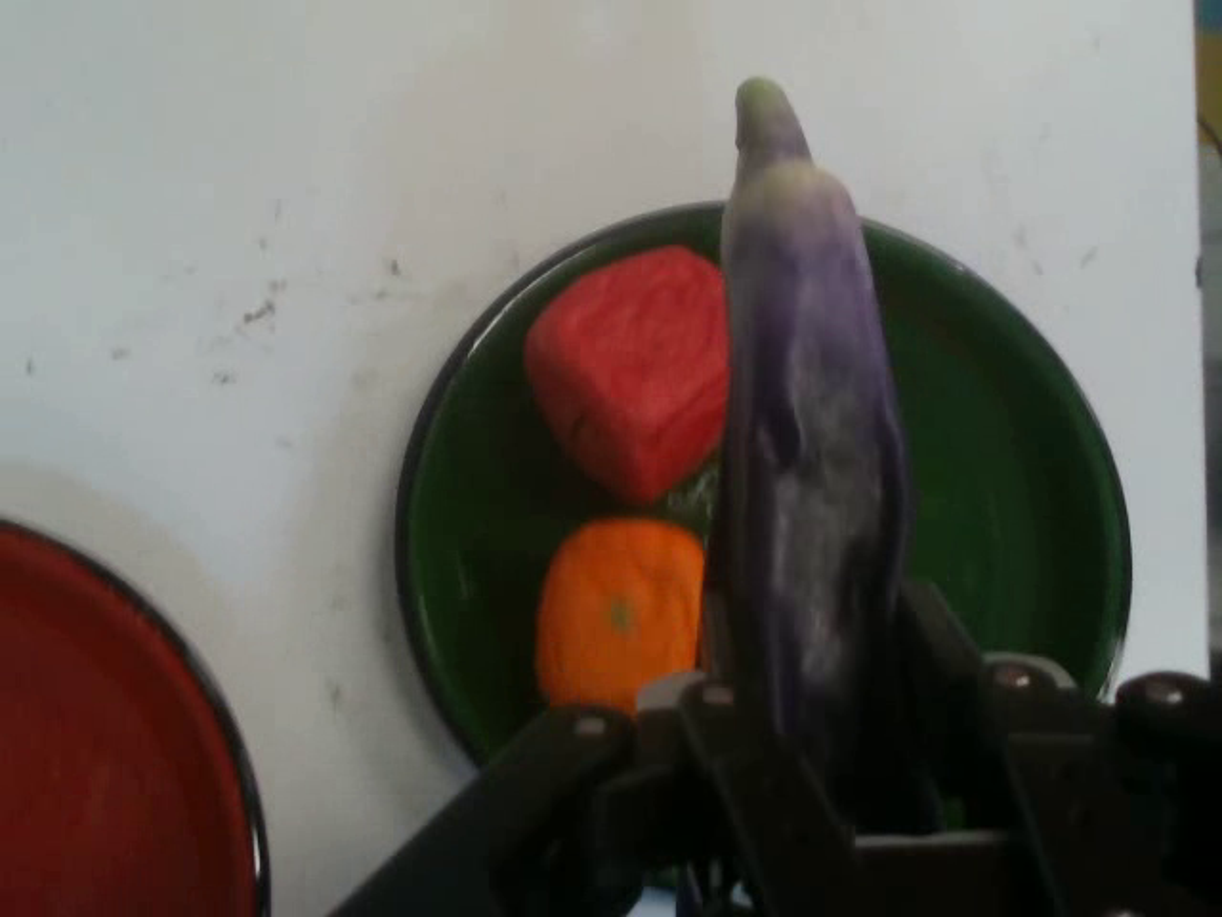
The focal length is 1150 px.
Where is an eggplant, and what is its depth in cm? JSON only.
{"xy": [804, 568], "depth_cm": 16.2}
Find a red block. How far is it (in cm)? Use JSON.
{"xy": [631, 348], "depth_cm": 33.2}
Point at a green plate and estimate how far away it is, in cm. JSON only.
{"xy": [1020, 526], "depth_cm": 37.2}
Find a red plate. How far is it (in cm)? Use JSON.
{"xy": [128, 801], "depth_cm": 34.0}
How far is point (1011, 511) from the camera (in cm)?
37.4
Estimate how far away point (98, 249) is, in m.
0.399
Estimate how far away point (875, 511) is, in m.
0.168
